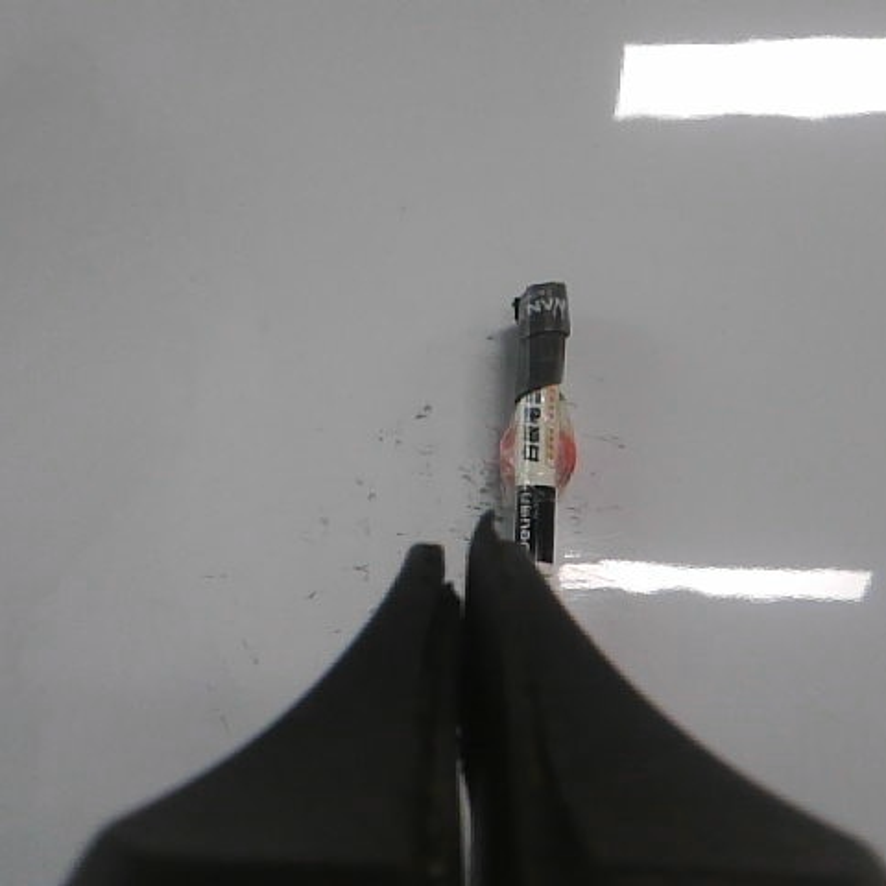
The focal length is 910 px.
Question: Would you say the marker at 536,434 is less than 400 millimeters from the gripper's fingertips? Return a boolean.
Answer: true

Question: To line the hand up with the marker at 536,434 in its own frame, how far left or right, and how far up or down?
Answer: 27 millimeters right, 56 millimeters down

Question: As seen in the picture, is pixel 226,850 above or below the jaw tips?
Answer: below

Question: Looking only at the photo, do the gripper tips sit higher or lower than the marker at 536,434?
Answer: lower

